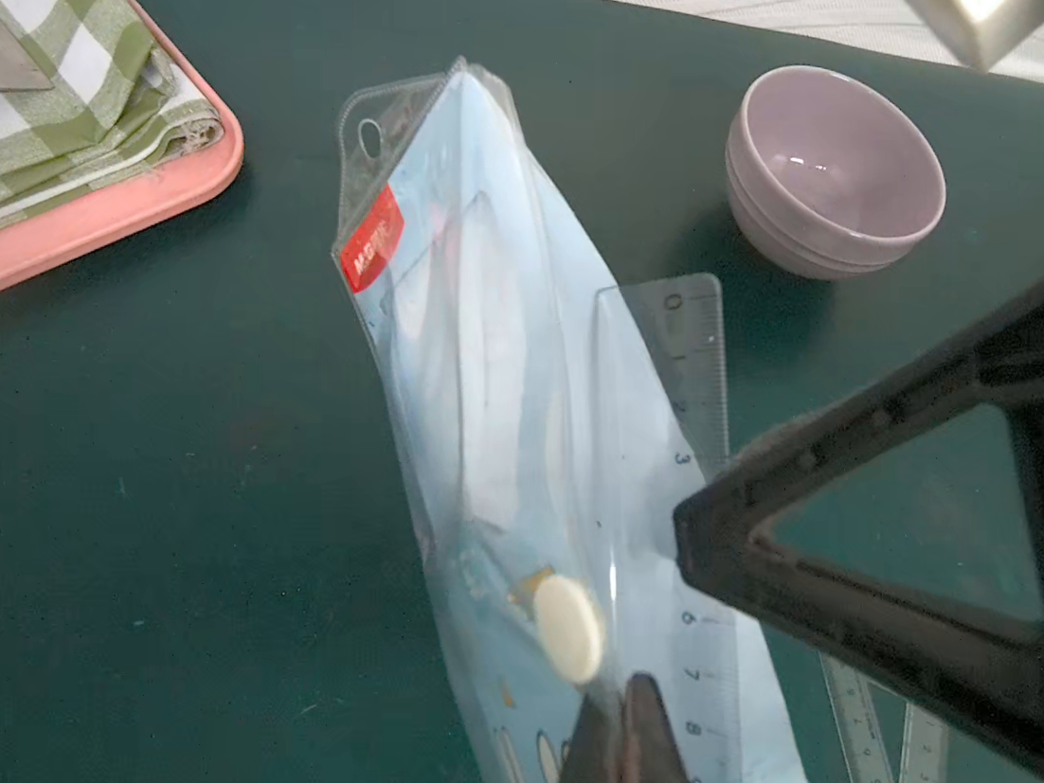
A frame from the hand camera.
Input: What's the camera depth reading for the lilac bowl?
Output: 361 millimetres
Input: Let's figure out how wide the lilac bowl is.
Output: 110 millimetres
